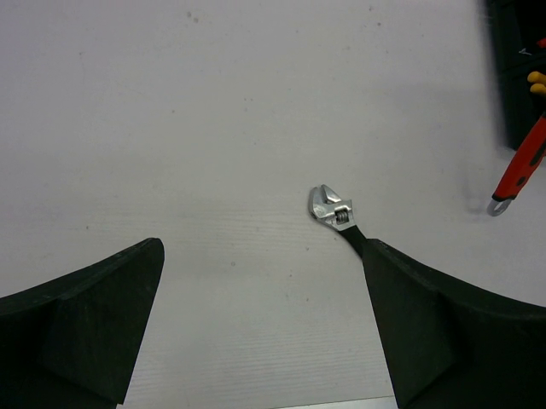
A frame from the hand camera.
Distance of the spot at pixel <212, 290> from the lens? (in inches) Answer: Somewhere near 13.7 in.
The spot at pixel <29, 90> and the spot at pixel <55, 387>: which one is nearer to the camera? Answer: The spot at pixel <55, 387>, it seems.
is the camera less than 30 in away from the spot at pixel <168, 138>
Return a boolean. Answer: True
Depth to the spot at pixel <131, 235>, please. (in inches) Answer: Roughly 13.5 in.
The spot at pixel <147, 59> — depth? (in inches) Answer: I'd estimate 15.4 in.
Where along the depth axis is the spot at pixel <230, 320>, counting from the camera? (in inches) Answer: Close to 13.5 in.
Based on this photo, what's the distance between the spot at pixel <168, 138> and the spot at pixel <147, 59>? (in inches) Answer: Somewhere around 4.1 in.
